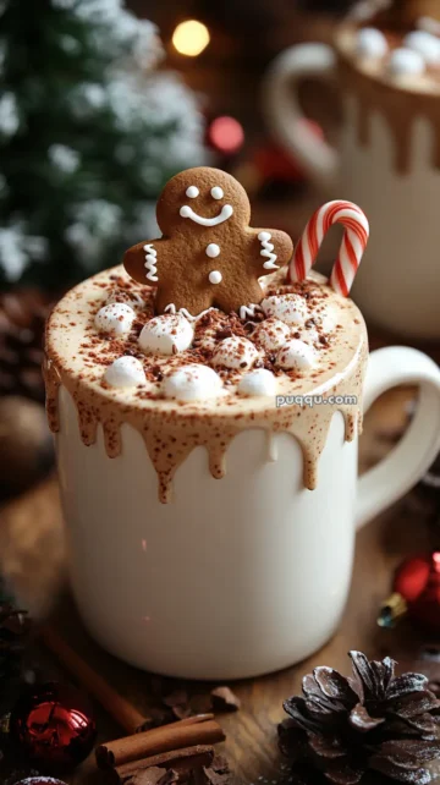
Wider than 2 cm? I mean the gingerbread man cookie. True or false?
true
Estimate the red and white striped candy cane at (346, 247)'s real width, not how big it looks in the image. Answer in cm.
1.8 cm
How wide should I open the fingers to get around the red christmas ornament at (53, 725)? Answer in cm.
2.4 cm
